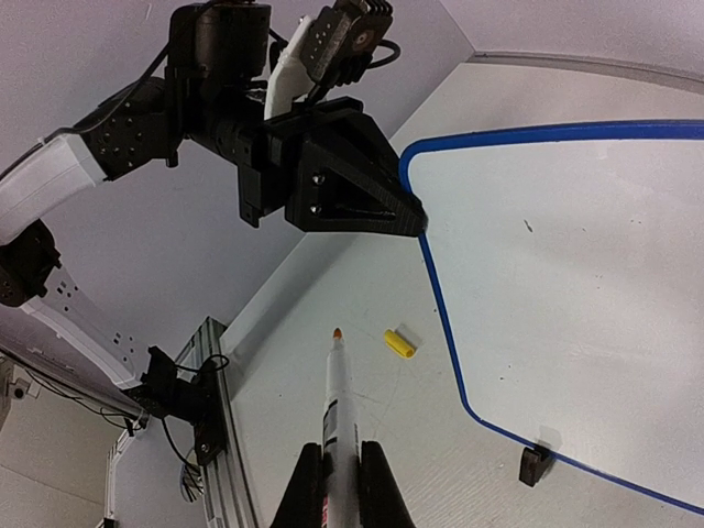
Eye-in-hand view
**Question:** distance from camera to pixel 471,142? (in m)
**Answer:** 0.149 metres

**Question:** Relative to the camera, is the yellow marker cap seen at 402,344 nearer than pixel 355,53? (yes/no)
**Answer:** no

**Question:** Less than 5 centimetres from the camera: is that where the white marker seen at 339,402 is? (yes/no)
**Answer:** no

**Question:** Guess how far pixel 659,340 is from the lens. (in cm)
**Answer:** 11.8 centimetres

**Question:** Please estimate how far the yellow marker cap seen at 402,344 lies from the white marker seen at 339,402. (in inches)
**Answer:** 11.2 inches

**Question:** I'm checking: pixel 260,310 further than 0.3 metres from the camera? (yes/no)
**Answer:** yes

